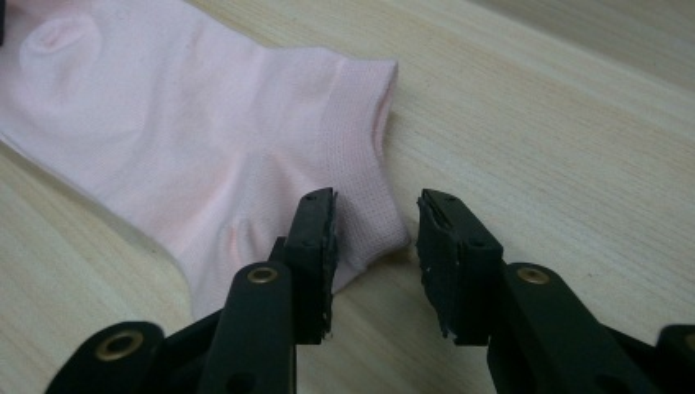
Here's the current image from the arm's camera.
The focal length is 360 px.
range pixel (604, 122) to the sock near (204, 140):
5.4 inches.
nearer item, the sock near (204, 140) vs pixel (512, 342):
Pixel (512, 342).
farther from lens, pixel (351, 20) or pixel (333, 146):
Pixel (351, 20).
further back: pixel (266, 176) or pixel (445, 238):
Pixel (266, 176).
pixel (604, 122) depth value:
4.8 inches.
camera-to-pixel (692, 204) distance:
4.4 inches.
